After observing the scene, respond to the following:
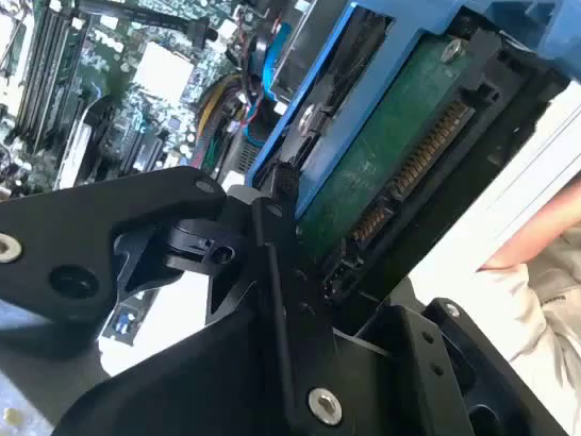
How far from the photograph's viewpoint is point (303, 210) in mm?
133

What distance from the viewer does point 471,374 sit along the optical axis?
10.2 cm

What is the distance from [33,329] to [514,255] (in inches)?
27.67

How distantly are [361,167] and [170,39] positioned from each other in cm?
33.7

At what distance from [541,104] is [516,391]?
0.205ft

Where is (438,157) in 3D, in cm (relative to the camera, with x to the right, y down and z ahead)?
(3.3, -1.4, 9.4)

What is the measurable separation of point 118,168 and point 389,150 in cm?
40.7

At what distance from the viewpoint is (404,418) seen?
0.077 m

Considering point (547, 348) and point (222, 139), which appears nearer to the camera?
point (222, 139)

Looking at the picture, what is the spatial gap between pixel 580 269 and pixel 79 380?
2.511 feet

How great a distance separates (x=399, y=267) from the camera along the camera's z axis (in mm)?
105

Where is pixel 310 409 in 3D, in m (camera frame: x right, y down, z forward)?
(0.003, 0.028, 0.062)

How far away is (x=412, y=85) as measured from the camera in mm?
106

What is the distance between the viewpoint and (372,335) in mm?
104

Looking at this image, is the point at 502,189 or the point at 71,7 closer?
the point at 71,7

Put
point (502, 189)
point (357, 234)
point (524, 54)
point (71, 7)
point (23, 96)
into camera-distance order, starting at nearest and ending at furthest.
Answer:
point (524, 54) < point (357, 234) < point (71, 7) < point (23, 96) < point (502, 189)

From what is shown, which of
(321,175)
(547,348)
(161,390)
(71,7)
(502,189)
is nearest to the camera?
(161,390)

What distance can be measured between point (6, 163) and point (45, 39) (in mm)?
140

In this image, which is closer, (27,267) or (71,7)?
(27,267)

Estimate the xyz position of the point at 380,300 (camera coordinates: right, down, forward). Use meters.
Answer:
(0.024, 0.022, 0.109)

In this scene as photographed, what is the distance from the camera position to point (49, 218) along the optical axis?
2.89 inches

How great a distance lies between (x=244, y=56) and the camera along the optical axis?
0.337 m

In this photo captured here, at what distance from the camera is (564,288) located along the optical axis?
644 mm
